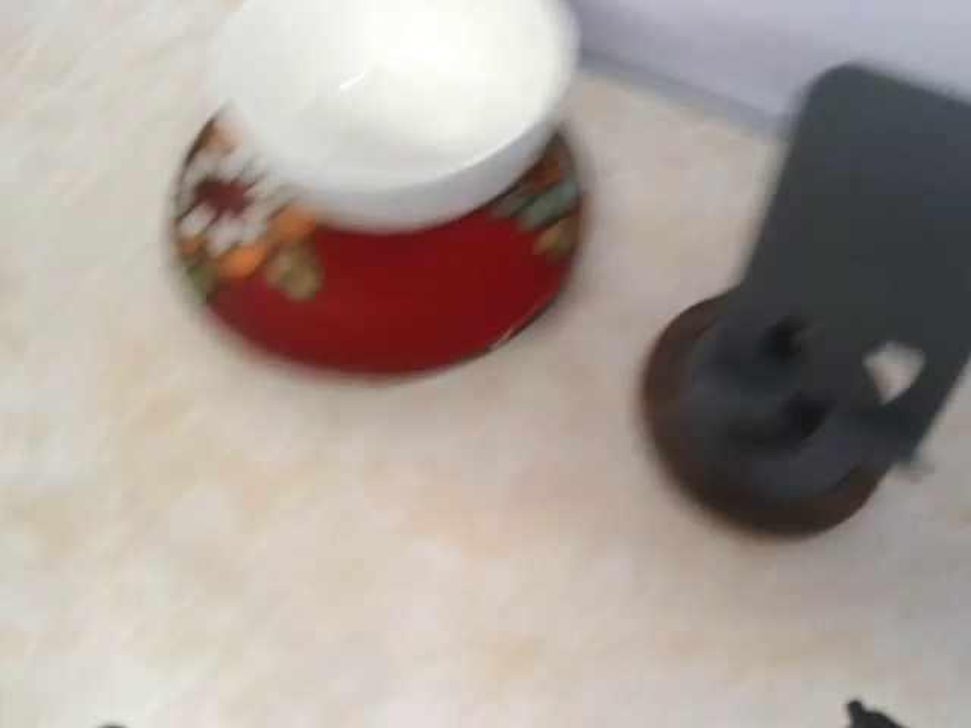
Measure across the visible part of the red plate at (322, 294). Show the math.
True span: about 14.7 cm
Opposite edges: (177, 244), (574, 258)
Span in the image = sqrt((574 - 177)^2 + (258 - 244)^2) = 397 px
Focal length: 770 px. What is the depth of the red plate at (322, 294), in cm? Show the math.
Distance from the camera = focal length * true span / span in the image = 770 * 14.7 / 397 = 28.5 cm
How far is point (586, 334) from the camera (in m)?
0.281
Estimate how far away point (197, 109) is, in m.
0.326
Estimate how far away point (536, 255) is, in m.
0.281
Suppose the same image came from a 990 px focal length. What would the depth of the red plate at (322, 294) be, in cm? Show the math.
Distance from the camera = focal length * true span / span in the image = 990 * 14.7 / 397 = 36.7 cm
